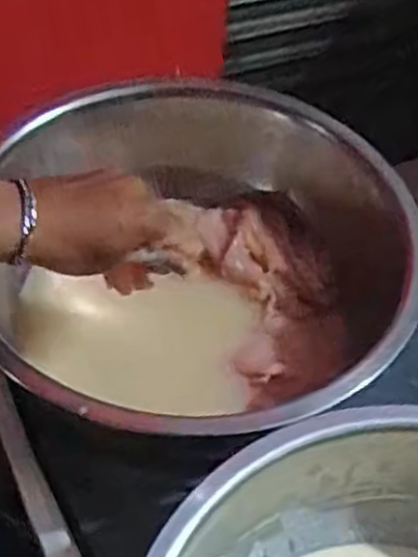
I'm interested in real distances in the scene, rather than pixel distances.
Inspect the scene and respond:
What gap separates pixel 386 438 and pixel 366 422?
22 millimetres

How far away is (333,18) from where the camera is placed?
4.941 ft

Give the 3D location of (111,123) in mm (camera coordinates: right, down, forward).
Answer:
(-92, -145, 740)

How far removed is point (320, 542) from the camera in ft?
1.812

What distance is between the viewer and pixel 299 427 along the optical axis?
489 millimetres

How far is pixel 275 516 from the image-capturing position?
533mm

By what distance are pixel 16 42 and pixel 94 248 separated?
362mm

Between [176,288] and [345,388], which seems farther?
[176,288]

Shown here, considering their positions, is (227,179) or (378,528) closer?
(378,528)

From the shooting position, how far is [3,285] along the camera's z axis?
2.137ft

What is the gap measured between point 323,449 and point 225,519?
0.258 feet

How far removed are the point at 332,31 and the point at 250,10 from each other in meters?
0.267

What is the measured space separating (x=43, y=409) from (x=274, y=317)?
22.1 centimetres

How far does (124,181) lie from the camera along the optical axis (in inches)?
20.30

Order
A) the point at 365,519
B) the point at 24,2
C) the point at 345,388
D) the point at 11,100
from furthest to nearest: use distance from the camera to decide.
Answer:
the point at 11,100 → the point at 24,2 → the point at 365,519 → the point at 345,388

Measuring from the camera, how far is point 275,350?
2.134ft

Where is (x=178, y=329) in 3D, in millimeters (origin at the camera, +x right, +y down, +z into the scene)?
(-31, 52, 778)

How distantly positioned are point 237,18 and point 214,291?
2.320 ft

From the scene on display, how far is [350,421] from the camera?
0.492 m

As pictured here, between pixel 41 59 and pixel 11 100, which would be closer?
pixel 41 59

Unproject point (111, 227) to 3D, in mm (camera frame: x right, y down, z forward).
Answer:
(-66, -34, 526)

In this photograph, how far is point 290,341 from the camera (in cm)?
66.3

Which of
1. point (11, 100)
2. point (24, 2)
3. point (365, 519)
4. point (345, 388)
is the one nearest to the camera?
point (345, 388)
